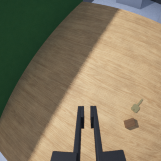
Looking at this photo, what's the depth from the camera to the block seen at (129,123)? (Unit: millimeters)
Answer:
The depth of the block seen at (129,123) is 306 mm.
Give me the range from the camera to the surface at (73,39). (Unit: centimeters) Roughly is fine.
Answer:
Measured from the camera, the surface at (73,39) is 49 cm away.
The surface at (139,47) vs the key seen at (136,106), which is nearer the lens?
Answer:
Of the surface at (139,47) and the key seen at (136,106), the lower depth value goes to the key seen at (136,106).
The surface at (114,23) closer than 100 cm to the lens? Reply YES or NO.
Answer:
YES
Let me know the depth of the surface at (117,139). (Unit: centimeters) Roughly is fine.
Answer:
Relative to the camera, the surface at (117,139) sits at a depth of 31 cm.
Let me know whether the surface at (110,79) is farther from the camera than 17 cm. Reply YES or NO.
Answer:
YES
